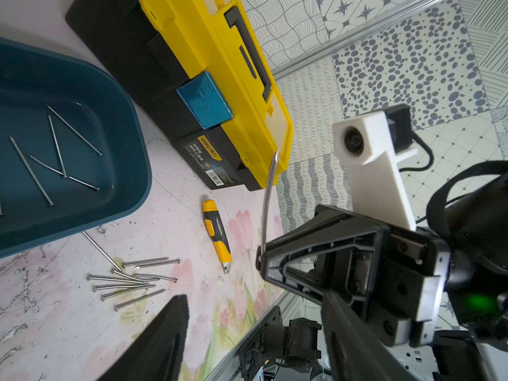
Q: Do you know how far the fingertips are from the boxed nails near (30,164)? (Unit: mm) Return JSON.
A: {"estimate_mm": 282}
